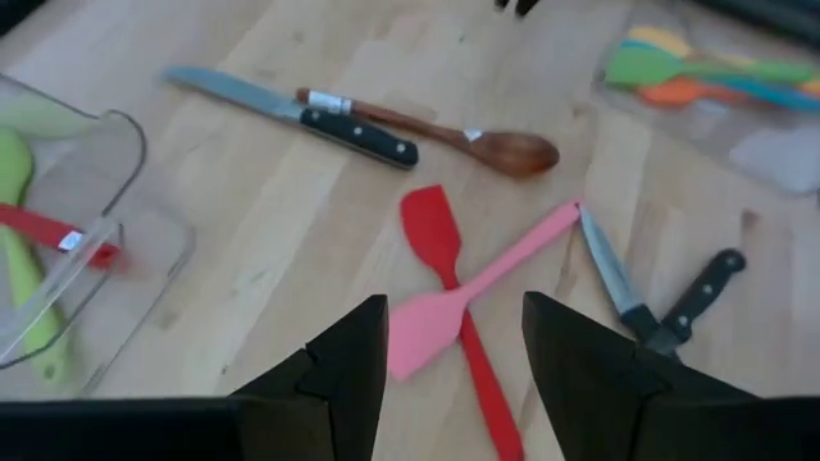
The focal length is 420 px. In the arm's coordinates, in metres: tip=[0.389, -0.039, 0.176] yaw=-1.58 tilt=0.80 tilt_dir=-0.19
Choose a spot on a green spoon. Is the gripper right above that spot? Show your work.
Green spoon: at (49, 363)
Where the gripper would land: (381, 377)
Error right in the image ≈ -0.201 m
Error up in the image ≈ 0.006 m
Image right, in the arm's axes = (cos(yaw), sin(yaw)) = (cos(-1.58), sin(-1.58)) = (-0.009, -1.000)
Image up, in the arm's axes = (-sin(yaw), cos(yaw)) = (1.000, -0.009)
Move = error right × image right + error up × image up = -0.201 × (-0.009, -1.000) + 0.006 × (1.000, -0.009) = (0.008, 0.201) m
Target = tip + move = (0.389, -0.039) + (0.008, 0.201) = (0.397, 0.162) m
Distance to move = √(0.008² + 0.201²) = 0.201 m
Lined up (within 0.02 m)? 0.201 ≥ 0.02, so no
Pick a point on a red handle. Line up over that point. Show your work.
Red handle: at (500, 420)
Where the gripper would land: (381, 377)
Error right in the image ≈ 0.076 m
Error up in the image ≈ -0.026 m
Image right, in the arm's axes = (cos(yaw), sin(yaw)) = (cos(-1.58), sin(-1.58)) = (-0.009, -1.000)
Image up, in the arm's axes = (-sin(yaw), cos(yaw)) = (1.000, -0.009)
Move = error right × image right + error up × image up = 0.076 × (-0.009, -1.000) + (-0.026) × (1.000, -0.009) = (-0.027, -0.076) m
Target = tip + move = (0.389, -0.039) + (-0.027, -0.076) = (0.362, -0.115) m
Distance to move = √((-0.027)² + (-0.076)²) = 0.081 m
Already lined up (within 0.02 m)? 0.081 ≥ 0.02, so no
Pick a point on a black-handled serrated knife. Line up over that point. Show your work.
Black-handled serrated knife: at (342, 128)
Where the gripper would land: (381, 377)
Error right in the image ≈ -0.037 m
Error up in the image ≈ 0.183 m
Image right, in the arm's axes = (cos(yaw), sin(yaw)) = (cos(-1.58), sin(-1.58)) = (-0.009, -1.000)
Image up, in the arm's axes = (-sin(yaw), cos(yaw)) = (1.000, -0.009)
Move = error right × image right + error up × image up = -0.037 × (-0.009, -1.000) + 0.183 × (1.000, -0.009) = (0.183, 0.035) m
Target = tip + move = (0.389, -0.039) + (0.183, 0.035) = (0.572, -0.004) m
Distance to move = √(0.183² + 0.035²) = 0.186 m
Already lined up (within 0.02 m)? 0.186 ≥ 0.02, so no
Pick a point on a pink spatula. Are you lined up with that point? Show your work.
Pink spatula: at (426, 320)
Where the gripper would land: (381, 377)
Error right in the image ≈ 0.028 m
Error up in the image ≈ 0.035 m
Image right, in the arm's axes = (cos(yaw), sin(yaw)) = (cos(-1.58), sin(-1.58)) = (-0.009, -1.000)
Image up, in the arm's axes = (-sin(yaw), cos(yaw)) = (1.000, -0.009)
Move = error right × image right + error up × image up = 0.028 × (-0.009, -1.000) + 0.035 × (1.000, -0.009) = (0.035, -0.028) m
Target = tip + move = (0.389, -0.039) + (0.035, -0.028) = (0.424, -0.067) m
Distance to move = √(0.035² + (-0.028)²) = 0.045 m
Lined up (within 0.02 m)? 0.045 ≥ 0.02, so no
